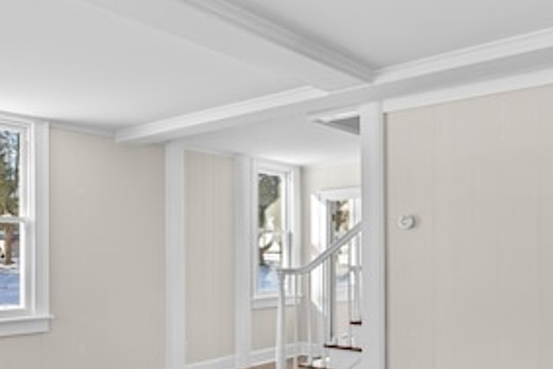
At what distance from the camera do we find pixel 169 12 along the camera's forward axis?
2673mm

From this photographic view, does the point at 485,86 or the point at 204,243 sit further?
the point at 204,243

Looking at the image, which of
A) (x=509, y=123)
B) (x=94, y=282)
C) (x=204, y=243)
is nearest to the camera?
(x=509, y=123)

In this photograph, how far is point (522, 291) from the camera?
13.1 ft

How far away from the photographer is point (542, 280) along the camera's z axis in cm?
395

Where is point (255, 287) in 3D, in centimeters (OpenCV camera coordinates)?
(-28, 125, 703)

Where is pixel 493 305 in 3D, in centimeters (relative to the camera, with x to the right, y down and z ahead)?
(135, 81, 409)

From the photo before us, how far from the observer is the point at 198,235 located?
20.8 feet

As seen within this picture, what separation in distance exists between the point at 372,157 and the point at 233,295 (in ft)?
9.29

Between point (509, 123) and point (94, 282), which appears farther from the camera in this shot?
point (94, 282)

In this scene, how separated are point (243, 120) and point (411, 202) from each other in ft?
4.71

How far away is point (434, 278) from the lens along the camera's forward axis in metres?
4.33

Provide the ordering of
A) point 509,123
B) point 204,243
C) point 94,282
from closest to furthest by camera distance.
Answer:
point 509,123
point 94,282
point 204,243

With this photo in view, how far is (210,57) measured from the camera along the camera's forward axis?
3.61 metres

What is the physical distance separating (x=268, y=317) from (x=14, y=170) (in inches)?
148

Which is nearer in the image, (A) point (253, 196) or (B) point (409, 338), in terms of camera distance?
(B) point (409, 338)

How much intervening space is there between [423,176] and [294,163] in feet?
11.6

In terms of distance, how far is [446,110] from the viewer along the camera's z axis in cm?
441

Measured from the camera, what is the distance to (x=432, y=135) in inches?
175

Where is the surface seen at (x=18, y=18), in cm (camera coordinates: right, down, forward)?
(-126, -81, 279)

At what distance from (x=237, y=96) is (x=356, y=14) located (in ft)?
5.11

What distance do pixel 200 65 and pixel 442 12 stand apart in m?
1.36

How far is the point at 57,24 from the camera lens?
2.91 metres
